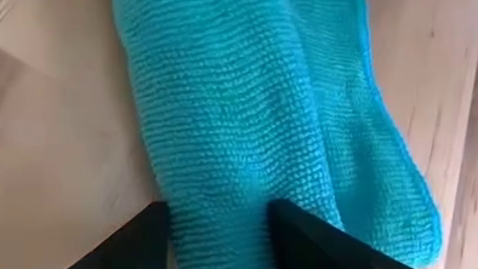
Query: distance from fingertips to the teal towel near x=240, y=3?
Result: ~6.3 centimeters.
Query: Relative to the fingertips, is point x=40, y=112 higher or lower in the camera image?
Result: Higher.
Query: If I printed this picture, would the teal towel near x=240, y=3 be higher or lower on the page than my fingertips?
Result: Higher.
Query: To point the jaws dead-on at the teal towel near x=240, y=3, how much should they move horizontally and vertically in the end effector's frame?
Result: Right by 0.7 centimeters, up by 5.6 centimeters.
